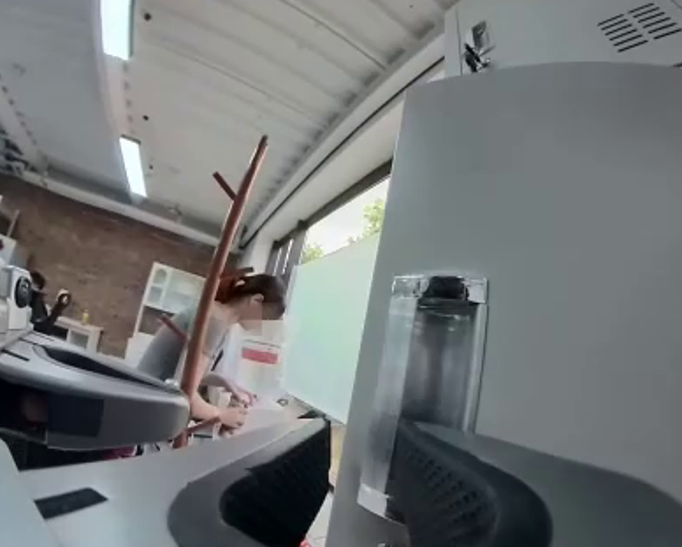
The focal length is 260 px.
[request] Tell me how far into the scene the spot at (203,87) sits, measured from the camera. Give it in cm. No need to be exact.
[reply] Around 182 centimeters
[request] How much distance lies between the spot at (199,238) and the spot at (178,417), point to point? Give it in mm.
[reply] Around 4724 millimeters
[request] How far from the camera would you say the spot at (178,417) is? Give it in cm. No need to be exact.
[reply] Around 13 centimeters
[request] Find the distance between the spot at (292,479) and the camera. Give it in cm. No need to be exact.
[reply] Around 7 centimeters
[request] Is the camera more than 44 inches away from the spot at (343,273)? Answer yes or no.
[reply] Yes
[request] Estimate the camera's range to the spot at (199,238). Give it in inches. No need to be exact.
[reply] Around 166 inches
